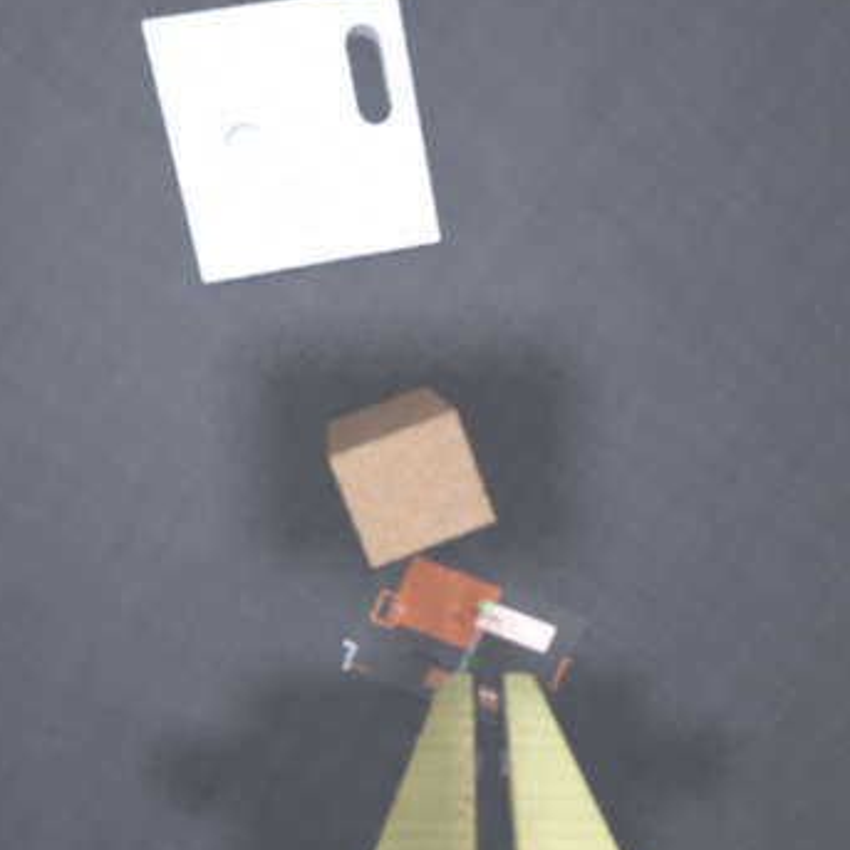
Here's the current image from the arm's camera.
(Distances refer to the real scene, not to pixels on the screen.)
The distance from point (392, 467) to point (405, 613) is 105 mm.
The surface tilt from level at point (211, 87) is 0°.
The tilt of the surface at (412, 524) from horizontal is 0°.
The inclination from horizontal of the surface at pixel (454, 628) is 0°.
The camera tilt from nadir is 10°.
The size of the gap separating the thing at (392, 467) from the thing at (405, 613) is 16 mm.
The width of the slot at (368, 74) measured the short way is 13 mm.
